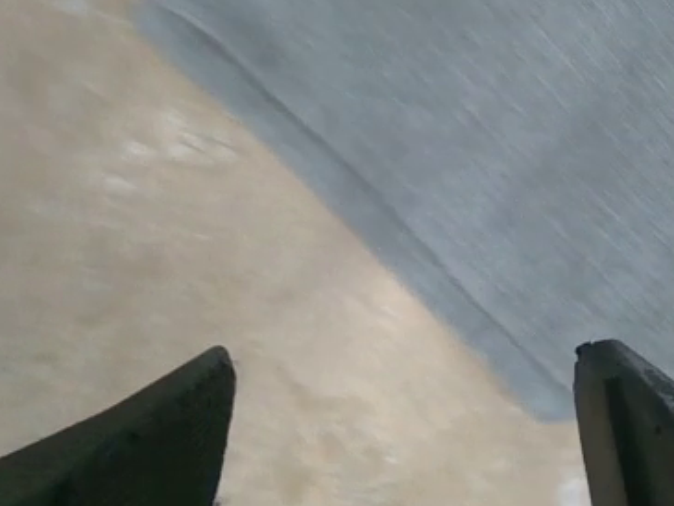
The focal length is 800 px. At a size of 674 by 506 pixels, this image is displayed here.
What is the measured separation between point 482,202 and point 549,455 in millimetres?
89

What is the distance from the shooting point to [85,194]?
0.268 meters

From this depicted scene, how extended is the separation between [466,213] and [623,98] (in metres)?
0.059

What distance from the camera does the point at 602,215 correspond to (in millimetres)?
236

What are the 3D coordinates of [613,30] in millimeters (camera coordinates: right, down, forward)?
(81, -65, 221)

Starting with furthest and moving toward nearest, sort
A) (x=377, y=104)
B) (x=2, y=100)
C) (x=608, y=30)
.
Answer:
(x=2, y=100) > (x=377, y=104) > (x=608, y=30)

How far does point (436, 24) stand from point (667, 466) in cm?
16.3

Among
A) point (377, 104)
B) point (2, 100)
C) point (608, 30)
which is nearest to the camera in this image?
point (608, 30)

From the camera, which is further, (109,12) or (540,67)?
(109,12)

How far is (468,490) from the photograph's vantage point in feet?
0.885

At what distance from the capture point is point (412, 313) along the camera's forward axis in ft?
0.843

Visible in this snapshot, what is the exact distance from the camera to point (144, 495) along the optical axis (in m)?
0.111

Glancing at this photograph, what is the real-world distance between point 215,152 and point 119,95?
0.034m

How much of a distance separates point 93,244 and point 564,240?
0.152 metres

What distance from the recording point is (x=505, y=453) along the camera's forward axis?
0.264 m

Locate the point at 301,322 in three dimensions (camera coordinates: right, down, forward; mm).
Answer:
(-10, 22, 265)

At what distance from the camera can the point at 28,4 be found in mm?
255

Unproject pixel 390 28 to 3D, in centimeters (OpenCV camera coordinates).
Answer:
(1.6, -6.7, 23.4)

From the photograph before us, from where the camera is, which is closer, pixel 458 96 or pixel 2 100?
pixel 458 96

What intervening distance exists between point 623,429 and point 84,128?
7.76 inches

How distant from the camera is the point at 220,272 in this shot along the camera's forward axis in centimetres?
26.6

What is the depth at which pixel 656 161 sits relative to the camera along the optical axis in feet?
0.748

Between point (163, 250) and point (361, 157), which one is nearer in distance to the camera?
point (361, 157)
